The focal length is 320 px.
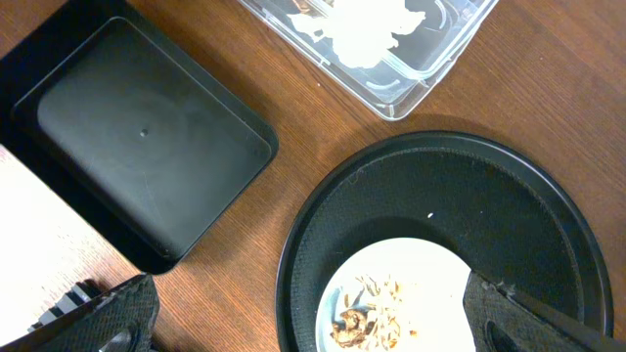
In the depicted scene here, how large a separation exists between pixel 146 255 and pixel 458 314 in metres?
0.337

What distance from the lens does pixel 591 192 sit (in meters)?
0.383

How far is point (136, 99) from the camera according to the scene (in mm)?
354

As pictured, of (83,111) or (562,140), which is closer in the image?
(83,111)

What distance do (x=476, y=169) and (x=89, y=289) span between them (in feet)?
1.445

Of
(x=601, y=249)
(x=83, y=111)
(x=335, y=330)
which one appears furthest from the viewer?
(x=601, y=249)

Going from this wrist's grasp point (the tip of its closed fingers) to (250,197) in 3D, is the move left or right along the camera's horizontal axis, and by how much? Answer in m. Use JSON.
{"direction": "left", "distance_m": 0.069}

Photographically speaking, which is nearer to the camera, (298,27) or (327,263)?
(327,263)

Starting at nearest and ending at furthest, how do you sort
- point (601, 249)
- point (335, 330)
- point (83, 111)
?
1. point (335, 330)
2. point (83, 111)
3. point (601, 249)

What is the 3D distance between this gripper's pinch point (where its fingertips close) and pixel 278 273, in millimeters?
248

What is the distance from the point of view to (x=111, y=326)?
0.074m

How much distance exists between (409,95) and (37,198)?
426mm

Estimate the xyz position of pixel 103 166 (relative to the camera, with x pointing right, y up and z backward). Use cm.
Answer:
(-22.9, 1.1, -34.3)

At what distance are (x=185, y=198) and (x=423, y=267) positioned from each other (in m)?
0.269

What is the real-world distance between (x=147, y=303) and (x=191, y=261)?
10.56 inches

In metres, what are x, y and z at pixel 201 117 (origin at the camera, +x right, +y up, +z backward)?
(-0.127, 0.066, -0.356)

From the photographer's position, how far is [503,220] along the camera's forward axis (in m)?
0.366

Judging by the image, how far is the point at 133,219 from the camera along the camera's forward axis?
1.109 feet

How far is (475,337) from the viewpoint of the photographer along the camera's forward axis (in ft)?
0.295

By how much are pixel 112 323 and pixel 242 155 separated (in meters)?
0.287

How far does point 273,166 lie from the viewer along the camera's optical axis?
358mm

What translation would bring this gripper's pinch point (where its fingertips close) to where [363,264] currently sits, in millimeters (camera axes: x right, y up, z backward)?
(54, -60, -244)

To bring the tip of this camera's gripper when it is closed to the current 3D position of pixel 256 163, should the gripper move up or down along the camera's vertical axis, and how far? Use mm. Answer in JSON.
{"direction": "up", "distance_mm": 48}

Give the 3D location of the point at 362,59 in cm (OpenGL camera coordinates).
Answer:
(5.6, 13.6, -36.7)

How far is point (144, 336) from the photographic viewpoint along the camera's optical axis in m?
0.088

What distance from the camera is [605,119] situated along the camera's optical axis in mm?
397

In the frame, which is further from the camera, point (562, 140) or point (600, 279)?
point (562, 140)
